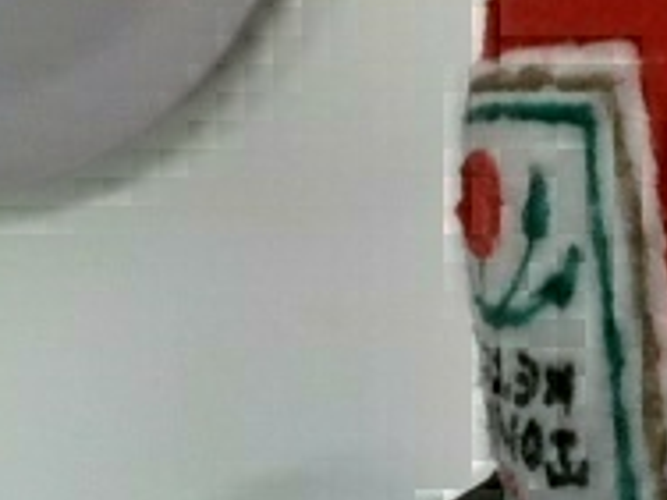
What's the depth of the spot at (349, 97) in this frame in m?

Approximately 0.36 m

From this vantage point, how far off is the spot at (154, 143) in m?

Approximately 0.37 m

Distance between the spot at (392, 47) and the spot at (204, 33) please
Measure in m.

Approximately 0.06 m

